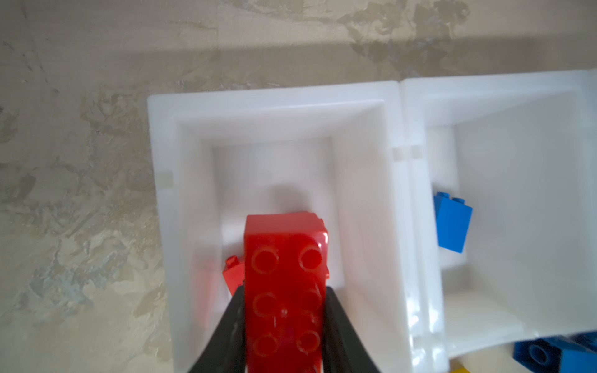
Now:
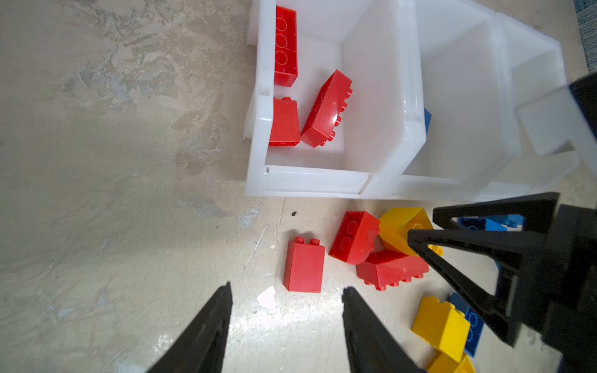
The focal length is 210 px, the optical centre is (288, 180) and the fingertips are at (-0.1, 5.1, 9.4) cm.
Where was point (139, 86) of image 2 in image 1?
[91, 279]
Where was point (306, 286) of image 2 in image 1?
out of view
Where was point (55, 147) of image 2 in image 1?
[25, 371]
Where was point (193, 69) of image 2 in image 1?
[145, 239]
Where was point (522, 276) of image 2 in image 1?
out of view
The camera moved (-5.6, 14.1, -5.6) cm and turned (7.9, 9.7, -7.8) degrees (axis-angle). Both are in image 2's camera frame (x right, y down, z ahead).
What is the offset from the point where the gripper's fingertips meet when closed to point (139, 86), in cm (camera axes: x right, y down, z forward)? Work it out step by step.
Match in image 1: (91, 279)
Lens distortion: small
With the camera's turn undone = (91, 279) rotated by (-7.9, -9.7, 7.8) degrees = (-31, 305)
Disparity in y = 305 - 86 = 219 px
Pixels from centre = 305 - 180 = 125 px
Depth = (focal length * move down - pixels from centre * move ahead) / disparity = (210 * 14.1 - 125 * (-5.6)) / 219 = (2961 - (-700)) / 219 = 3661 / 219 = 16.7 cm
Right of the camera: about -11.9 cm
Down from the camera: about -7.0 cm
Offset = (right, down, depth) - fingertips = (-11.9, -7.0, 16.7) - (-0.1, 5.1, 9.4) = (-11.8, -12.1, 7.3) cm
If I closed now, would that point be between the fingertips? no
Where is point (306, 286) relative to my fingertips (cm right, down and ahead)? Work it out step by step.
Match in image 1: out of view, so can't triangulate
Depth: about 18.3 cm
Right of the camera: about 1.5 cm
Down from the camera: about 8.6 cm
Offset = (right, down, depth) - fingertips = (1.5, 8.6, 18.3) - (-0.1, 5.1, 9.4) = (1.6, 3.5, 8.9) cm
If I closed now, would that point be between the fingertips? no
